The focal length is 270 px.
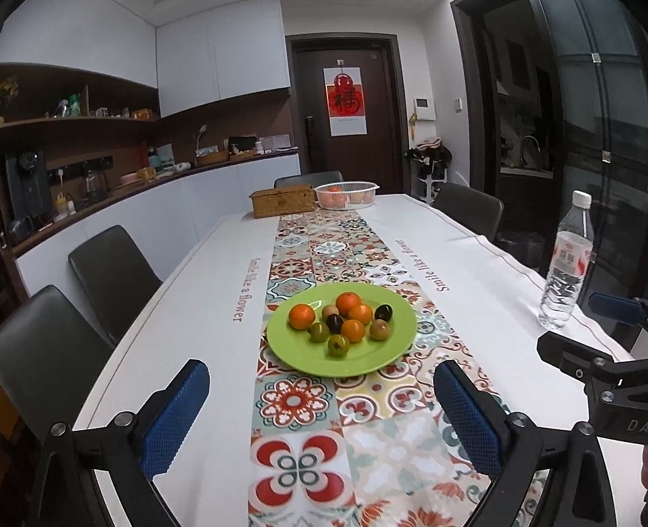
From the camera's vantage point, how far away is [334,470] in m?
0.206

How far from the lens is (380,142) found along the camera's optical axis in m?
2.356

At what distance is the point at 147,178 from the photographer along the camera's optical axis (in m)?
1.608

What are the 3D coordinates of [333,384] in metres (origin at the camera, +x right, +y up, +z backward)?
(0.012, -0.147, -0.310)

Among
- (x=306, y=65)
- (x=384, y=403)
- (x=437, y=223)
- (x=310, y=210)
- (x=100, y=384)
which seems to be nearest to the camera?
(x=384, y=403)

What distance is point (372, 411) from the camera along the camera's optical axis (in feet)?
0.877

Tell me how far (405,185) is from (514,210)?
1.018 m

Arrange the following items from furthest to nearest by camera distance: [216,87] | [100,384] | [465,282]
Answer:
[216,87]
[465,282]
[100,384]

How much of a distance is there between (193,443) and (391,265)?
503mm

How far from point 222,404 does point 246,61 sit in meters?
2.121

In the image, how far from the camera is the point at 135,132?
1664 mm

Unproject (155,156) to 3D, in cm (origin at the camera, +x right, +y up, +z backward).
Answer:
(-144.8, 96.3, -192.8)

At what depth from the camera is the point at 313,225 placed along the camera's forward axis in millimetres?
921

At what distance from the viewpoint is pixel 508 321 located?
36.9 centimetres

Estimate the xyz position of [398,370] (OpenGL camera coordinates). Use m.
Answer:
(0.094, -0.134, -0.317)

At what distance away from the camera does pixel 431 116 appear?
2094 mm

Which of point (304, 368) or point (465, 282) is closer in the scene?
point (304, 368)

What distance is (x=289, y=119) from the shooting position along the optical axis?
6.644 feet

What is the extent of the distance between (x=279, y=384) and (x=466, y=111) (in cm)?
214.9

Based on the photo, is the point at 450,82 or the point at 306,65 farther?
the point at 306,65

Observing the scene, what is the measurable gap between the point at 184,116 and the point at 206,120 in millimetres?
204

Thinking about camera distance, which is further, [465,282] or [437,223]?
[437,223]

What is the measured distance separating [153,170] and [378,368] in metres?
2.306
